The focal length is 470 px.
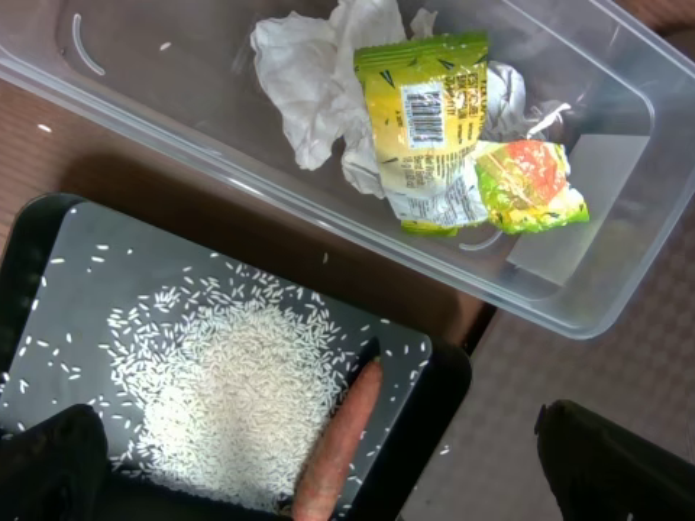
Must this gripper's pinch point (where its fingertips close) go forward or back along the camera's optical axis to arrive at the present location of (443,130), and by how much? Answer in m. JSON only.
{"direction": "forward", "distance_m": 0.128}

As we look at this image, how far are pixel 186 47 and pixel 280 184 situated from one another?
0.091m

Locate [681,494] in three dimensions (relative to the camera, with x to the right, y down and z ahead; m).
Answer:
(0.044, 0.031, 0.064)

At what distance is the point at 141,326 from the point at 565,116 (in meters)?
0.293

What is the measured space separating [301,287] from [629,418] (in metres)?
0.288

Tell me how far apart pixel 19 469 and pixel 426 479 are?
1.105 ft

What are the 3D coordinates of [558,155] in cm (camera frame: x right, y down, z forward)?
(11.0, -5.5, 25.4)

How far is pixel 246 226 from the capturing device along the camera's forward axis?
283 mm

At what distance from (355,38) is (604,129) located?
16.0cm

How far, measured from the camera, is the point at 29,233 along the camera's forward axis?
0.773ft

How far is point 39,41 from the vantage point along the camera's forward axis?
23.3cm

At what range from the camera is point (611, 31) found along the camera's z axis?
21.3 centimetres

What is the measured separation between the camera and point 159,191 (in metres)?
0.267

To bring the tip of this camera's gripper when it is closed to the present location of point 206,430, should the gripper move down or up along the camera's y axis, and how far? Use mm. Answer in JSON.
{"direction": "down", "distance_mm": 79}

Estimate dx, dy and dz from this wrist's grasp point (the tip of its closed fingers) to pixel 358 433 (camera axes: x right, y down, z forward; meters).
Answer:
(0.014, 0.081, 0.217)

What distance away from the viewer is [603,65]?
240 millimetres

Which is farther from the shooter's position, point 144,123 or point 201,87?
point 201,87

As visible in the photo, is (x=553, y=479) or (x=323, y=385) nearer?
(x=553, y=479)

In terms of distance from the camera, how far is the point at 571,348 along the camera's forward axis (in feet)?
1.167

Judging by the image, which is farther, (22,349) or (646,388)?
(646,388)

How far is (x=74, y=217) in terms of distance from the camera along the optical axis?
0.256 meters

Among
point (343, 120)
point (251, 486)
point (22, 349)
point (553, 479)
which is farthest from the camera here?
point (251, 486)

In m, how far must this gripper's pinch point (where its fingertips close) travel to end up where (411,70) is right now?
0.164

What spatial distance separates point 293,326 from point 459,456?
16.9cm

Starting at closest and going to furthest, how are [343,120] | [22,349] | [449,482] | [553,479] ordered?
1. [553,479]
2. [343,120]
3. [22,349]
4. [449,482]

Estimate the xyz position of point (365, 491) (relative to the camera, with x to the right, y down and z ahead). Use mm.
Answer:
(13, 169, 345)

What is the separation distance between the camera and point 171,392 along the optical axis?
29.4cm
